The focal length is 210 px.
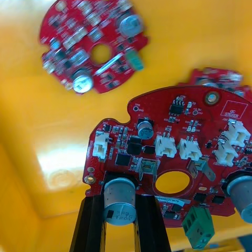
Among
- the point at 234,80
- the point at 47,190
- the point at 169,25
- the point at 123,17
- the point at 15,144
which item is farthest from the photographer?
the point at 47,190

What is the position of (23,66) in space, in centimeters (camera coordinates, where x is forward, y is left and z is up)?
(18.2, 9.4, 5.5)

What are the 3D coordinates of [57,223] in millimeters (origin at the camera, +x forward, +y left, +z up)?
(274, 88, -124)

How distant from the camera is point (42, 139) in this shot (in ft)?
0.734

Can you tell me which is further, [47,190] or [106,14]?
[47,190]

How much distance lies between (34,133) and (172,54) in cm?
16.3

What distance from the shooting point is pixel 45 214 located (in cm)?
27.7

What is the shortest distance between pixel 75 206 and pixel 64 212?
0.018 metres

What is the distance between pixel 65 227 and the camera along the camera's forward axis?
269 millimetres

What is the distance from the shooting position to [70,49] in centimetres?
16.9

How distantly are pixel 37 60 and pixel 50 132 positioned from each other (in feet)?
0.257

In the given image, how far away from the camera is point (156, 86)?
0.209 m

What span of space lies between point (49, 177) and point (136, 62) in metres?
0.171

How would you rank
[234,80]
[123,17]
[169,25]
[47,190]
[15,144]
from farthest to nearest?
[47,190], [15,144], [234,80], [169,25], [123,17]

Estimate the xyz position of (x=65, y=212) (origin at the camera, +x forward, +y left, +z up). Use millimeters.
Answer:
(282, 80, -114)

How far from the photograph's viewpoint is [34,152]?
230mm

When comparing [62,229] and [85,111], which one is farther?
[62,229]

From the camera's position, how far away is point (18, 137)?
0.218 meters

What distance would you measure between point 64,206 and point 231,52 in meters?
0.268

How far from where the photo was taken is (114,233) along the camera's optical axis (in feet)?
0.823

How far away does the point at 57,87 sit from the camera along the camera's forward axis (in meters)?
0.196

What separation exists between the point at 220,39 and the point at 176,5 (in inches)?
2.21

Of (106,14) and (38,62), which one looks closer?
(106,14)
